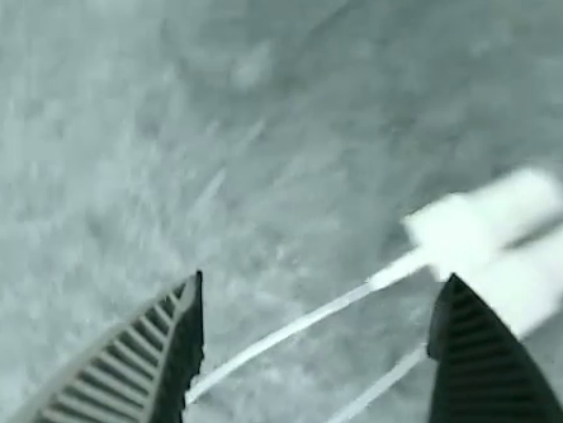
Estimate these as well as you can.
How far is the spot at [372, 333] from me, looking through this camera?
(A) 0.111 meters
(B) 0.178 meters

B

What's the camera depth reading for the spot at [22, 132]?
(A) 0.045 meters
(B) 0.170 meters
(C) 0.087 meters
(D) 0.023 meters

B

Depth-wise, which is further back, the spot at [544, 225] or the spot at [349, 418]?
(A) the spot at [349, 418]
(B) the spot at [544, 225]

A

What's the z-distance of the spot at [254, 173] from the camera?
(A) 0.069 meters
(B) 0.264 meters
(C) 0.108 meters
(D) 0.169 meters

D

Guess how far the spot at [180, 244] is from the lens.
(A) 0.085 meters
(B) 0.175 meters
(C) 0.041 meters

B

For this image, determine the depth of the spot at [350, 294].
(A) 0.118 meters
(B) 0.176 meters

B

